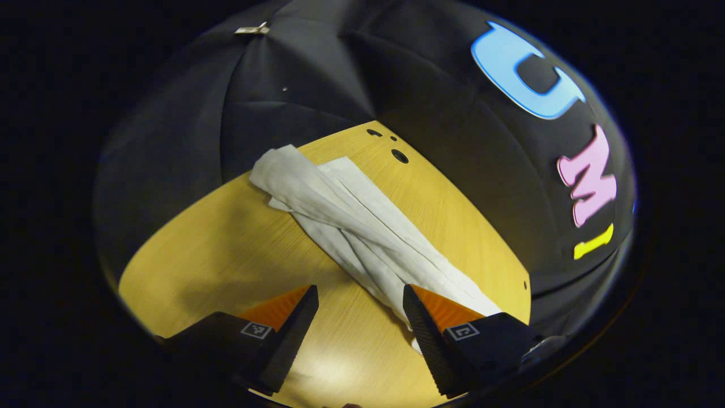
the yellow wood-grain tabletop near <226, 255> depth: 5.0in
the yellow wood-grain tabletop near <226, 255> distance from the spot at <240, 152>: 18.3in
lens-to-spot at <227, 283> distance: 4.5in
